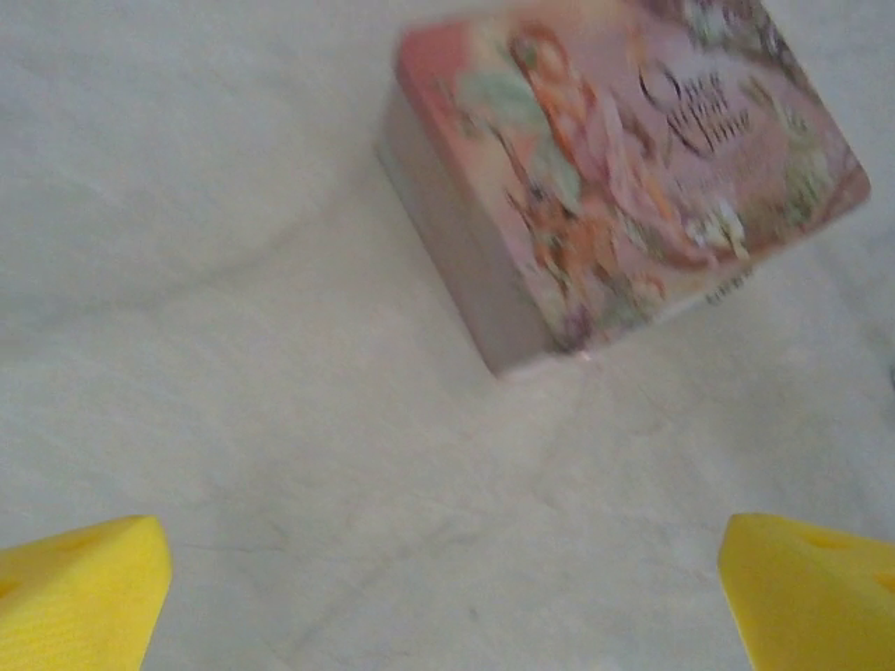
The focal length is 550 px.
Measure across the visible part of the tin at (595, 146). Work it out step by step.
Real size: about 25.5 cm
Edges: (421, 237), (790, 46)
Apparent size = sqrt((790 - 421)^2 + (237 - 46)^2) = 416 px
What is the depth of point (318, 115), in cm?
33.3
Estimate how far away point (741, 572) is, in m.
0.09
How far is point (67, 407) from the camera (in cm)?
26.2
